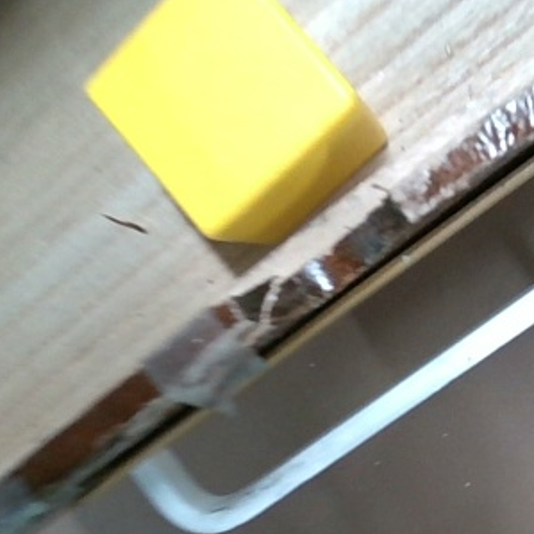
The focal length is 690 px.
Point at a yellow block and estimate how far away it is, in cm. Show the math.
Pixel: (222, 93)
Edge pixels: (156, 174), (309, 40)
Size in pixels = √((309 − 156)² + (174 − 40)²) = 203 px
Real size ≈ 4.8 cm
Distance = focal length × real size / size in pixels = 690 × 4.8 / 203 = 16.3 cm
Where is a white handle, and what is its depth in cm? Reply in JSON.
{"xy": [202, 513], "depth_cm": 19.5}
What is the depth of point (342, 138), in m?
0.168
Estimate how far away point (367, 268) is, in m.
0.153
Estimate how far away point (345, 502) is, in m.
0.341
